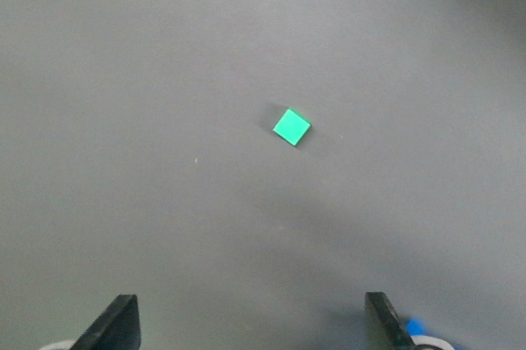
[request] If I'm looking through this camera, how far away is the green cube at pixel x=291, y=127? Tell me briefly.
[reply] Estimated at 52.2cm.
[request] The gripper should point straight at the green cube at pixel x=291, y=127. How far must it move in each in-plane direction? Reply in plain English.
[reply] 2.9cm to the right and 9.2cm up to line up with the green cube at pixel x=291, y=127.
